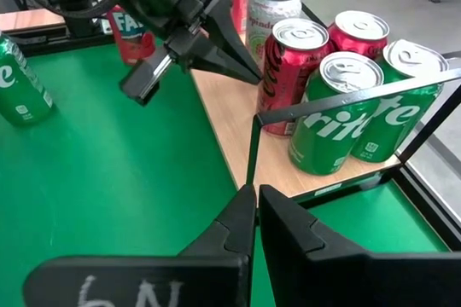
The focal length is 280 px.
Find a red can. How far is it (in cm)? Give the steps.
Location: (279, 81)
Edge pixels: (258, 105), (314, 23)
Apparent span = √((314 − 258)² + (105 − 23)²) = 99 px
Real span ≈ 10.3 cm
Distance = focal length × real span / apparent span = 280 × 10.3 / 99 = 29.1 cm
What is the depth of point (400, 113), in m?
0.25
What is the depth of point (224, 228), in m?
0.07
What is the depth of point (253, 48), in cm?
36.0
